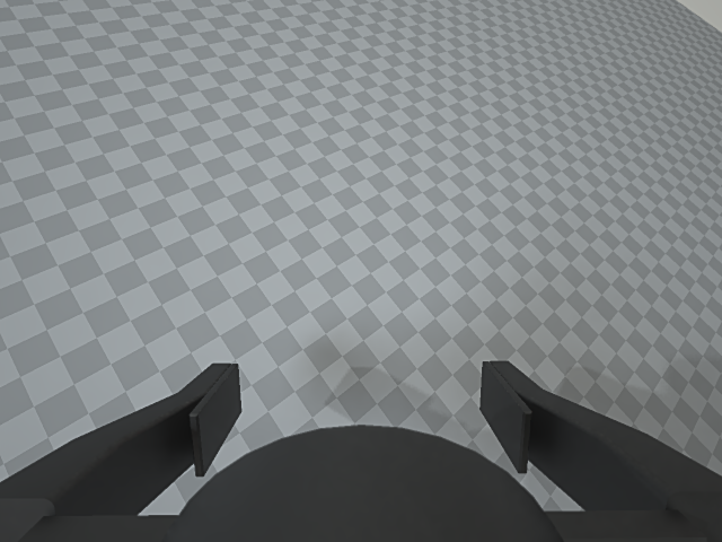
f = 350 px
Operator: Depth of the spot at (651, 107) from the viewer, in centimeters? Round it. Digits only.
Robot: 36
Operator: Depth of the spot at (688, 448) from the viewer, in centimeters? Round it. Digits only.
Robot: 19
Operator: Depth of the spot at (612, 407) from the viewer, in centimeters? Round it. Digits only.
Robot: 19
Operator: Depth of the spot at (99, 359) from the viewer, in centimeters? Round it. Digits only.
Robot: 14
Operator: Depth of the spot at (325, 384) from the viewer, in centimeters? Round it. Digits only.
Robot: 16
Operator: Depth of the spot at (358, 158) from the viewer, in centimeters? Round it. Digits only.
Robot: 23
